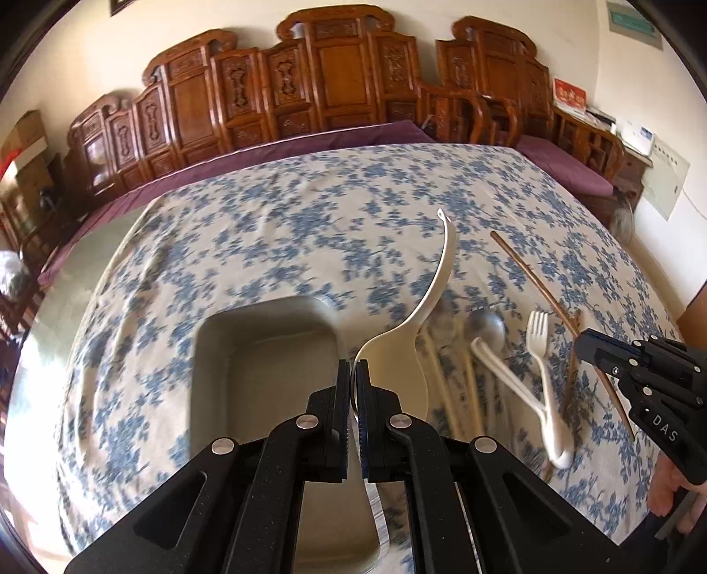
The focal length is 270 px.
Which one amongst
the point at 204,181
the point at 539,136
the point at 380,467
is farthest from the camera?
the point at 539,136

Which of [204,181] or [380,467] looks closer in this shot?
[380,467]

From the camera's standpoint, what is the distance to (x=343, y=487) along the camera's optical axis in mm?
169

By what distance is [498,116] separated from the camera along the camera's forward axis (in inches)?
25.60

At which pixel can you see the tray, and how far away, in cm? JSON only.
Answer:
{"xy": [264, 353], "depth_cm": 24.4}

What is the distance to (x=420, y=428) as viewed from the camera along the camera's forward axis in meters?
0.075

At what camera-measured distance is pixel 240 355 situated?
0.241 meters

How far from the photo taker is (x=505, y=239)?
12.88 inches

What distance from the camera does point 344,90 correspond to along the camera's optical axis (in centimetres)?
92.6

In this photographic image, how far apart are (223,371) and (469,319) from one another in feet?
0.759

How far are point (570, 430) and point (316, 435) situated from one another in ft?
0.741

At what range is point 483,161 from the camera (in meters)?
0.502

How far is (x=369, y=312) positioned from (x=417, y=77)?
122.8 cm

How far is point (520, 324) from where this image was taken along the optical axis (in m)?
0.244

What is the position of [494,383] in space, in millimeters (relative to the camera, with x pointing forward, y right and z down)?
(210, 125, 73)

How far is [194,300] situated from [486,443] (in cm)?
33.6

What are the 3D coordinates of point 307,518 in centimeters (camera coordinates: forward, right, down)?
(15.4, -3.4, 16.3)

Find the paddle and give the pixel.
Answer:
(400,366)
